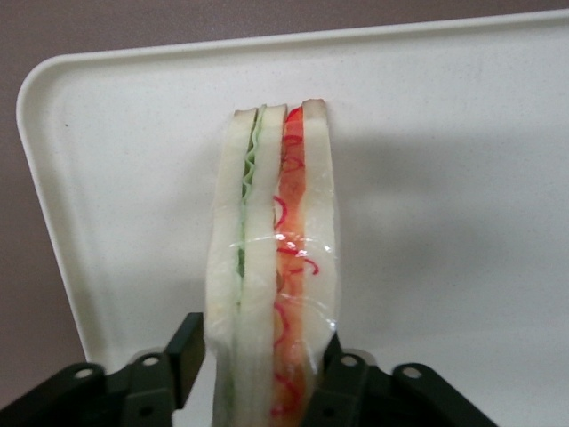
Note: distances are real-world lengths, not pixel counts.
### How far do you reckon the spot at (x=45, y=365) is from the spot at (x=222, y=27)?
Between the spot at (x=45, y=365) and the spot at (x=222, y=27), the distance is 9.6 inches.

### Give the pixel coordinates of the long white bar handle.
I can't tell, because I don't see any long white bar handle.

### Camera distance of the tray at pixel (x=444, y=132)?
The tray at pixel (x=444, y=132) sits 7.0 inches from the camera.

### When you look at this photo, can you tell me which of the two, the sandwich or the spot at (x=320, y=118), is positioned farther away from the camera that took it?
Out of the sandwich and the spot at (x=320, y=118), the one further from the camera is the spot at (x=320, y=118).

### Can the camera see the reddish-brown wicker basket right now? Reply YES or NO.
NO

### the depth at the spot at (x=102, y=32)?
The camera's distance to the spot at (x=102, y=32) comes out to 6.8 inches.

